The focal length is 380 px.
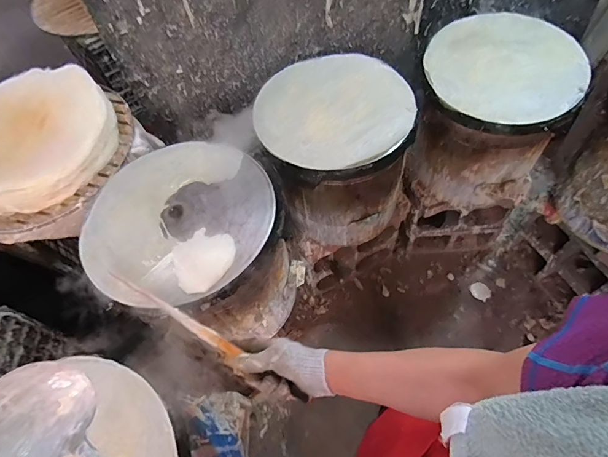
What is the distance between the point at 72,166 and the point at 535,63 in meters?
1.14

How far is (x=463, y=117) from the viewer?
2.992 ft

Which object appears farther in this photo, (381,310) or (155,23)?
(381,310)

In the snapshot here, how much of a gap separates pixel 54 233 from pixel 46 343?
277 mm

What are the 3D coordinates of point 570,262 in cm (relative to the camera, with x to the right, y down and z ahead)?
(104.1, 13.5, 141.5)

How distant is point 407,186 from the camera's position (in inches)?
55.85

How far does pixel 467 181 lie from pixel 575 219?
1.239 ft

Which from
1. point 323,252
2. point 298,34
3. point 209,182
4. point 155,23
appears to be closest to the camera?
point 209,182

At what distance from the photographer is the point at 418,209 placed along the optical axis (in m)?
1.41

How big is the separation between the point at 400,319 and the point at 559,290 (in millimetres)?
732

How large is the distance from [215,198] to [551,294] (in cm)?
159.3

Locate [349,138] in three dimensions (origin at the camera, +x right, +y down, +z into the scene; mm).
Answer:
(111, -211, 898)

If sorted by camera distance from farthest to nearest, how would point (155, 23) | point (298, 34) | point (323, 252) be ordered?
point (323, 252), point (298, 34), point (155, 23)

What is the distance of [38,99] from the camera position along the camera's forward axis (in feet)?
3.23

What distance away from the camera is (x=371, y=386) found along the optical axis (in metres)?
0.50

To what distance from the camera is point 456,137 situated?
1.00 metres

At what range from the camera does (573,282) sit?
4.863 ft

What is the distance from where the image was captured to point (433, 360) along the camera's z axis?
443mm

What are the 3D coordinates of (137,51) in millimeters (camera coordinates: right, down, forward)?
(-435, -464, 1046)

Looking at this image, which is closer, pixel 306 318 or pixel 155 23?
pixel 155 23

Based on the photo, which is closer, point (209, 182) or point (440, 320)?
point (209, 182)

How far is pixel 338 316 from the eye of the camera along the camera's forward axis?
166.7cm

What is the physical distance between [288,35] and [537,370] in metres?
1.06
